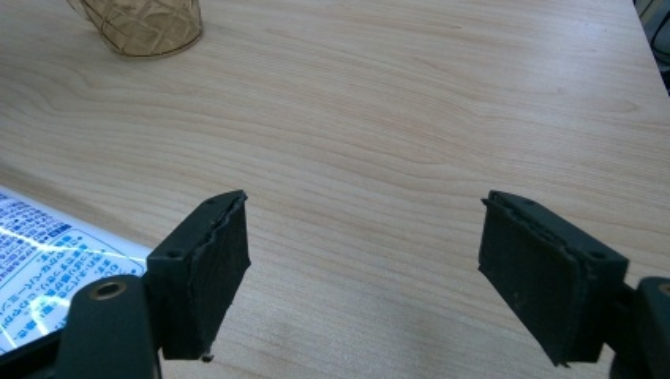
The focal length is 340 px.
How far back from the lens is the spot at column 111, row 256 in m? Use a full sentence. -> The photo places the spot at column 111, row 256 at a depth of 0.128 meters.
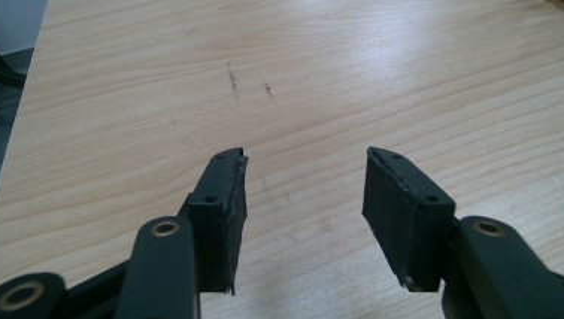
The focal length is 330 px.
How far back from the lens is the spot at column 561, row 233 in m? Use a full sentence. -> The photo places the spot at column 561, row 233 at a depth of 0.143 meters.
